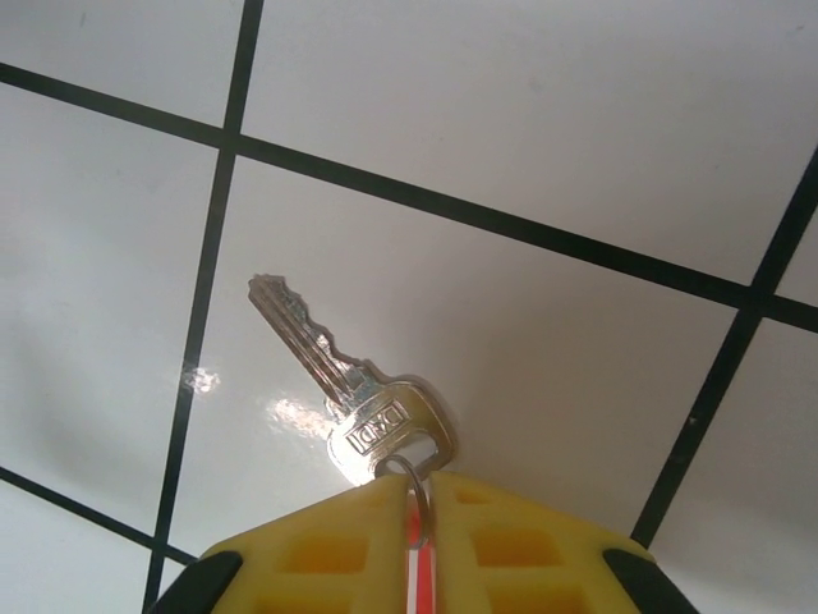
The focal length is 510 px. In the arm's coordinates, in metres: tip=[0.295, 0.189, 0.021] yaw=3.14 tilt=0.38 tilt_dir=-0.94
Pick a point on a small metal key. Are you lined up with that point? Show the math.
Small metal key: at (381, 412)
Going straight down, the gripper lands at: (431, 472)
Offset right in the picture ≈ -0.010 m
Offset up in the picture ≈ 0.012 m
Picture right, in the arm's axes = (cos(yaw), sin(yaw)) = (cos(3.14), sin(3.14)) = (-1.000, 0.002)
Picture up, in the arm's axes = (-sin(yaw), cos(yaw)) = (-0.002, -1.000)
Move = offset right * picture right + offset up * picture up = -0.010 * (-1.000, 0.002) + 0.012 * (-0.002, -1.000) = (0.010, -0.012) m
Target = tip + move = (0.295, 0.189) + (0.010, -0.012) = (0.305, 0.177) m
Length of the move = sqrt(0.010^2 + (-0.012)^2) = 0.016 m
Lined up (within 0.02 m)? 0.016 < 0.02, so yes
